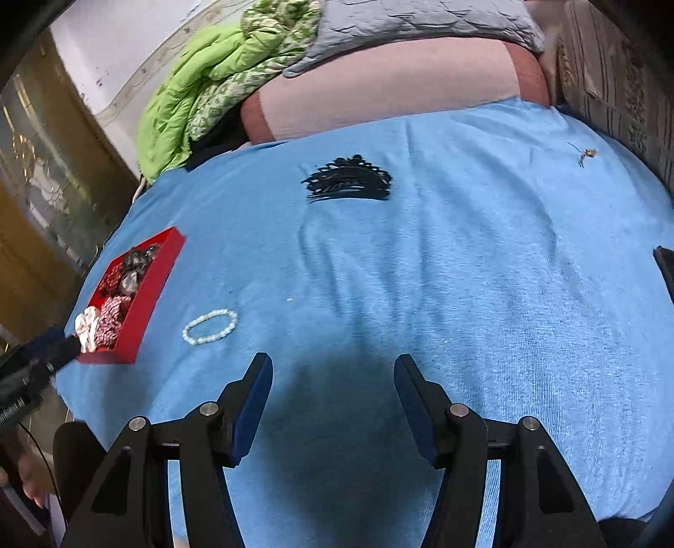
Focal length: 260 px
Along the viewing direction, how far away is the spot at pixel column 247, row 208? Give it in mm.
370 mm, roughly.
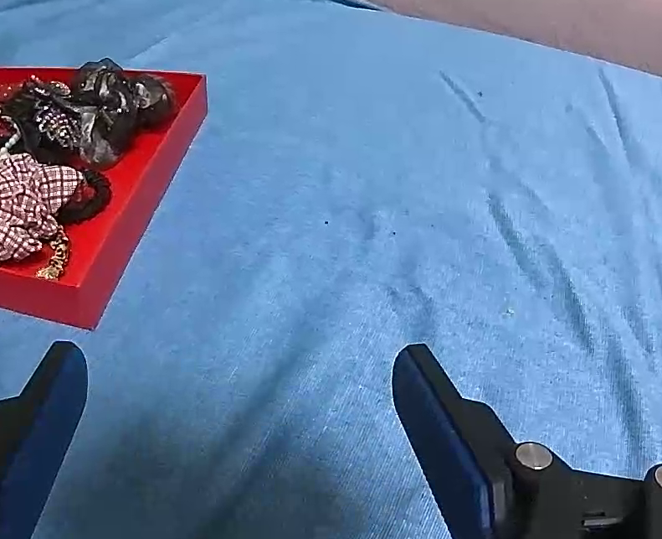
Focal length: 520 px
Along the viewing direction, how far away is the spot at pixel column 523, row 239? Give it in mm.
324 mm, roughly.
